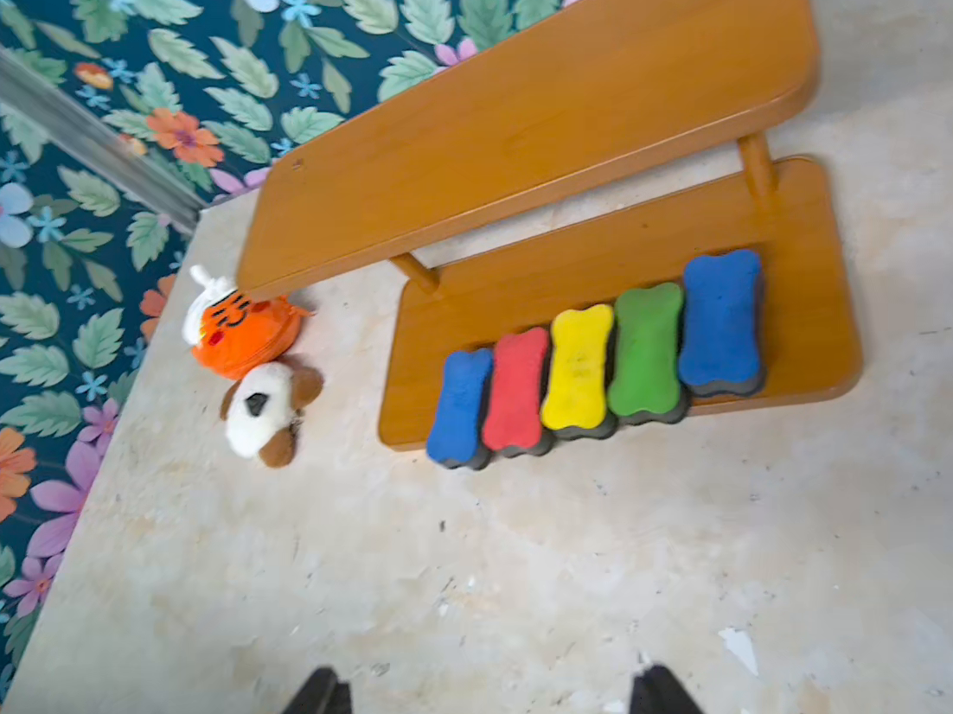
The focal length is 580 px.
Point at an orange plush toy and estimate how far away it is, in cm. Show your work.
Pixel: (240, 330)
Opposite edges: (187, 313), (287, 349)
Size in pixels = √((287 - 187)² + (349 - 313)²) = 106 px
Real size ≈ 9.9 cm
Distance = focal length × real size / size in pixels = 580 × 9.9 / 106 = 54.2 cm
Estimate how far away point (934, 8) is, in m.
0.32
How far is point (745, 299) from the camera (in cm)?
28.4
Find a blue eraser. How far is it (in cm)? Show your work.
Pixel: (719, 366)
Opposite edges: (721, 255), (721, 393)
Size in pixels = 393 - 255 = 138 px
Real size ≈ 6.9 cm
Distance = focal length × real size / size in pixels = 580 × 6.9 / 138 = 29.0 cm
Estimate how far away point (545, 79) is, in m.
0.25
